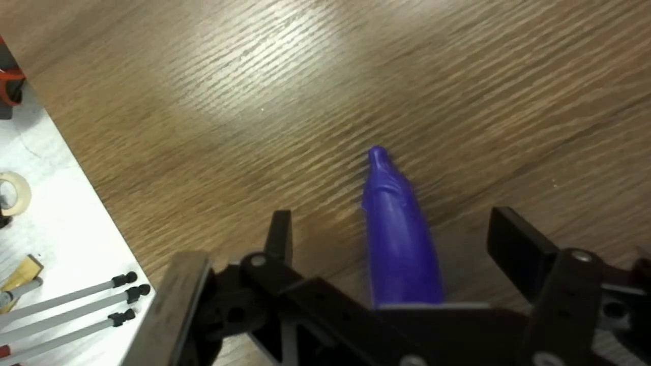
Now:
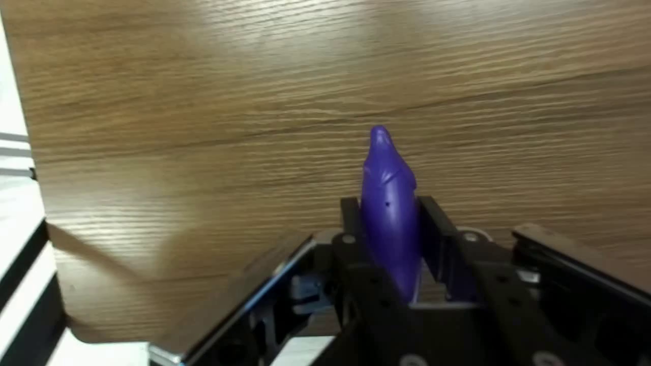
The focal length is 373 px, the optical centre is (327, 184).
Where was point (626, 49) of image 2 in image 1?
out of view
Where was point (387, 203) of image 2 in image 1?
moved
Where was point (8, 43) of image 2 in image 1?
[111, 215]
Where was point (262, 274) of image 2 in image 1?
on the gripper
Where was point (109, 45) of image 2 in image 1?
[234, 165]
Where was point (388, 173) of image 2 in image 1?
moved
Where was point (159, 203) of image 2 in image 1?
hidden
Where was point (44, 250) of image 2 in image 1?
out of view
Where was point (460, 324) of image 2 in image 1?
on the gripper
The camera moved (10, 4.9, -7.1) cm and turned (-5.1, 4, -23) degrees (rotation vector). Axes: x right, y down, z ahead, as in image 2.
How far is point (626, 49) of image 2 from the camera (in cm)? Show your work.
Match in image 1: out of view, so can't triangulate
Depth by eye ≈ 22.3 cm
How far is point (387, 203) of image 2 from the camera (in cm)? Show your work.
Match in image 1: it moved, so can't triangulate
Depth by eye ≈ 15.2 cm
